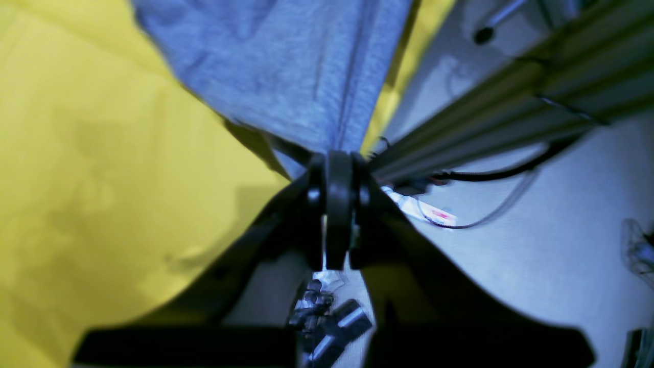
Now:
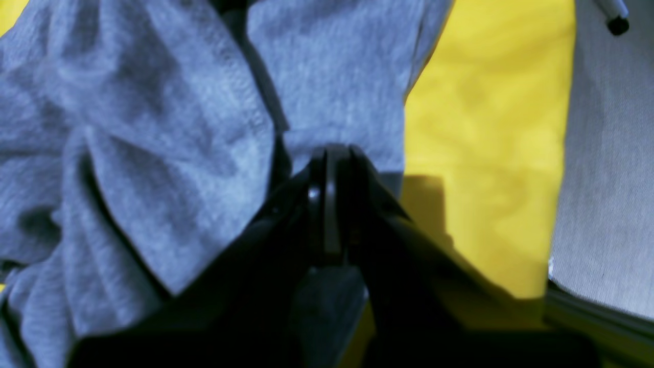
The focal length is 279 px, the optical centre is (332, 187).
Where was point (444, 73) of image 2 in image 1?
out of view
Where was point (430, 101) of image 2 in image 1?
out of view
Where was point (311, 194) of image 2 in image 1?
on the gripper
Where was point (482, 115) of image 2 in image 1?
out of view
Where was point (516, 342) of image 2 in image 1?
on the gripper
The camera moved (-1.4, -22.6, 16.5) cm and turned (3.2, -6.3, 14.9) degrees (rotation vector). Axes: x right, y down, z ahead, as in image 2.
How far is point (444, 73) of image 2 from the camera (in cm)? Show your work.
Match in image 1: out of view, so can't triangulate
Depth by eye ~ 14.4 cm
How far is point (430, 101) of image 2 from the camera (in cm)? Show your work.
Match in image 1: out of view, so can't triangulate
Depth by eye ~ 14.3 cm
